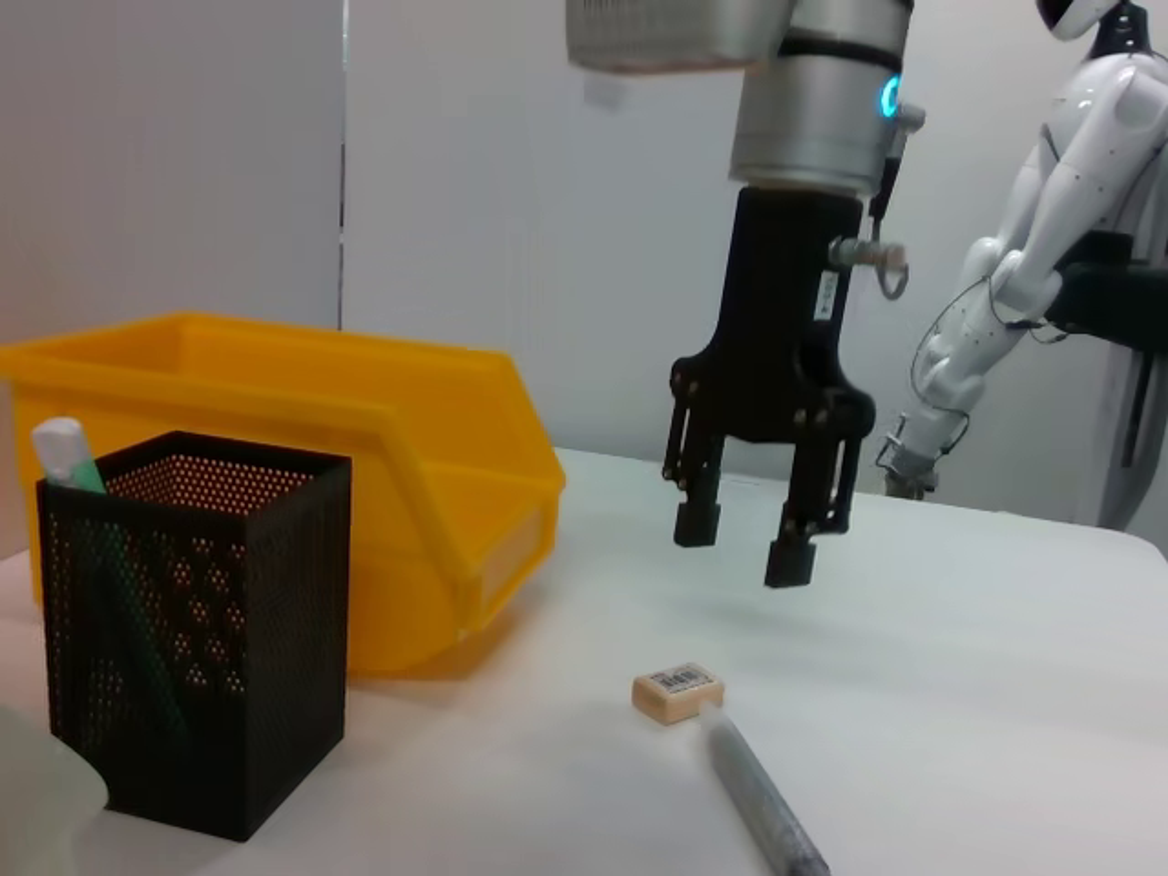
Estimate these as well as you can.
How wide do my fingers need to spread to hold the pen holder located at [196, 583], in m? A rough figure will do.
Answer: 0.10 metres.
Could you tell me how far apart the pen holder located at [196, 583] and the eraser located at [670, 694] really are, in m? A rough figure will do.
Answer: 0.20 metres.
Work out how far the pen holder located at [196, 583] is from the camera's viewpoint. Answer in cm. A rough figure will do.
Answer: 34 centimetres.
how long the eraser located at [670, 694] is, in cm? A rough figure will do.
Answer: 4 centimetres.
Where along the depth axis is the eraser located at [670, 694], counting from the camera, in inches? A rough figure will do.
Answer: 18 inches.
